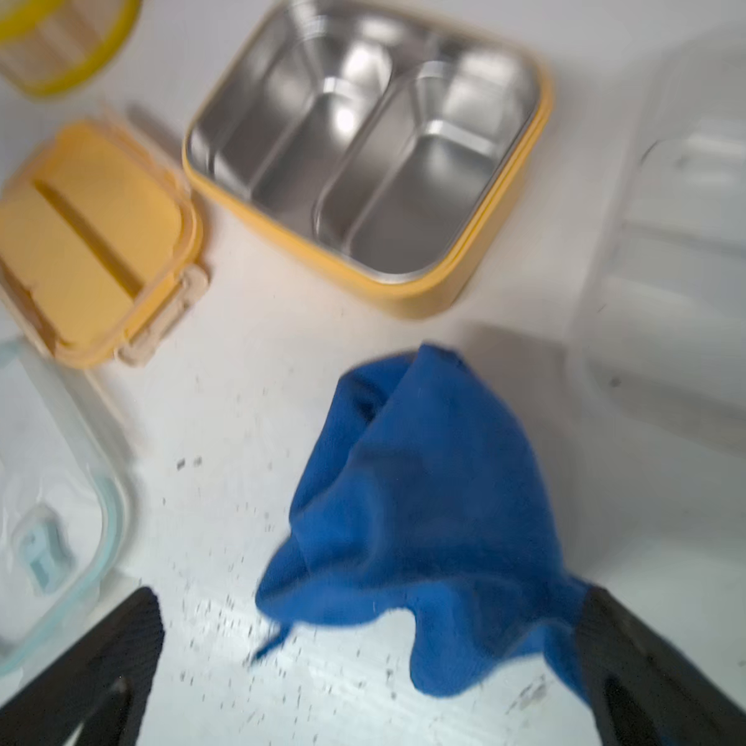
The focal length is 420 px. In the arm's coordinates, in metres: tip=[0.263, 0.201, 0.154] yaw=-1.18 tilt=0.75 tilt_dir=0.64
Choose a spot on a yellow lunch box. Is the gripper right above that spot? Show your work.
Yellow lunch box: at (373, 141)
Going straight down, the gripper lands at: (427, 537)
Gap right in the image ~ -0.027 m
Gap up in the image ~ 0.236 m
Image right, in the arm's axes = (cos(yaw), sin(yaw)) = (cos(-1.18), sin(-1.18)) = (0.381, -0.925)
Image up, in the arm's axes = (-sin(yaw), cos(yaw)) = (0.925, 0.381)
Move = gap right * image right + gap up * image up = -0.027 * (0.381, -0.925) + 0.236 * (0.925, 0.381) = (0.208, 0.115) m
New position = tip + move = (0.263, 0.201) + (0.208, 0.115) = (0.471, 0.316) m
Distance to move = sqrt(0.208**2 + 0.115**2) = 0.238 m
Lined up (within 0.02 m)? 0.238 >= 0.02, so no
